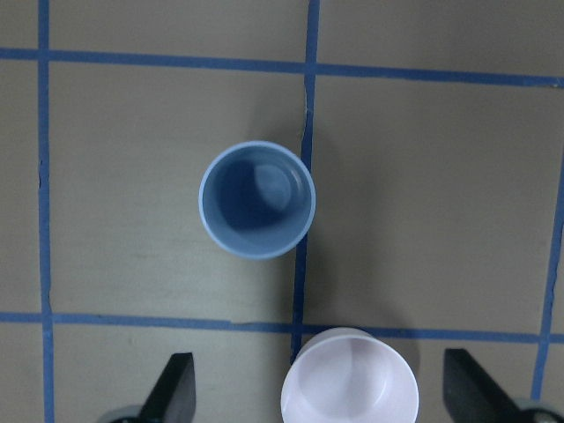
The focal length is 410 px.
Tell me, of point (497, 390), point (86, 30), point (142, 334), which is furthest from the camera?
point (142, 334)

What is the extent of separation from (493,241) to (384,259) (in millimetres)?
104

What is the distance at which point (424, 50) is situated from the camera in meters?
0.363

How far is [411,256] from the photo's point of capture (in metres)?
0.386

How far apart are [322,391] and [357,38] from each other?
33.4 centimetres

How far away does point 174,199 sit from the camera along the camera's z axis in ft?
1.248

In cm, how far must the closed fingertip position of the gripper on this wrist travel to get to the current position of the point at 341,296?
23.5

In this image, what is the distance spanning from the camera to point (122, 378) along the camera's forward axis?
400 mm

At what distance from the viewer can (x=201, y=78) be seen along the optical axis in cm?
36.7

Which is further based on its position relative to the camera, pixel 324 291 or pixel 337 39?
pixel 324 291

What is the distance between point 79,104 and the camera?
1.213 ft

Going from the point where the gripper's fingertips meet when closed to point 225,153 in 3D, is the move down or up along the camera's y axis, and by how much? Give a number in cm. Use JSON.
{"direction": "up", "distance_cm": 9.7}

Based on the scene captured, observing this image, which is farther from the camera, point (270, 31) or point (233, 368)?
point (233, 368)

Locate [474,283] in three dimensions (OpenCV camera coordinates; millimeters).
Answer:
(180, 69, 388)

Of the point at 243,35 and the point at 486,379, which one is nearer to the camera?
the point at 486,379

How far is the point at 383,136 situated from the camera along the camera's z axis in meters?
0.373

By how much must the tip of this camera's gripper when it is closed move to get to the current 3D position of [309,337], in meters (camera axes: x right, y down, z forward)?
(0.011, 0.064, 0.235)

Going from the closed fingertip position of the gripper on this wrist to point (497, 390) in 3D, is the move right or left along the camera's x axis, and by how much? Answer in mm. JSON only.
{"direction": "right", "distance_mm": 48}

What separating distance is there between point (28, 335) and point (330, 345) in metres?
0.293

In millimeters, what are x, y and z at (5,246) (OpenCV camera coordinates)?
(-266, 34, 385)

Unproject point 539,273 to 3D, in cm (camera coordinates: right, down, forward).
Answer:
(24.2, 6.0, 38.7)

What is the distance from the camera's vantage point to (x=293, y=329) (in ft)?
1.293

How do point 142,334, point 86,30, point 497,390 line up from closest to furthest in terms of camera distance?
point 497,390 → point 86,30 → point 142,334

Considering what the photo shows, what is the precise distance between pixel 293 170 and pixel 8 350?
329 millimetres

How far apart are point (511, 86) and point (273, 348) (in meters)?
0.329

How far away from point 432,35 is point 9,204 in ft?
1.371

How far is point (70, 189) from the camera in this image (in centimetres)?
37.9
